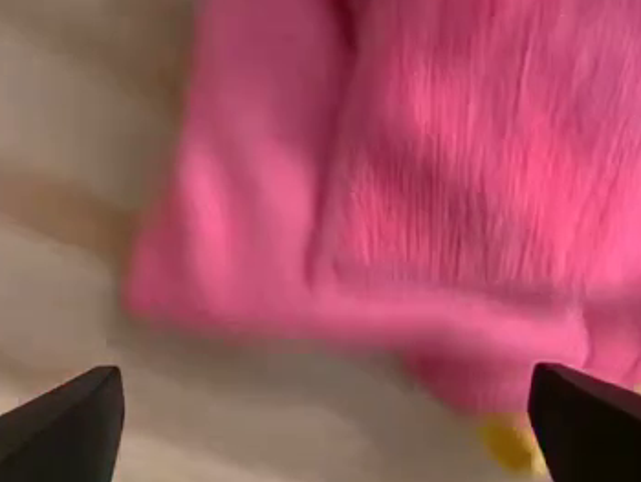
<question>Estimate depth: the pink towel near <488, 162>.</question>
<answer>approx. 152 millimeters</answer>
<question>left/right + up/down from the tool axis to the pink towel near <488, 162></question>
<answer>43 millimeters right; 33 millimeters up</answer>
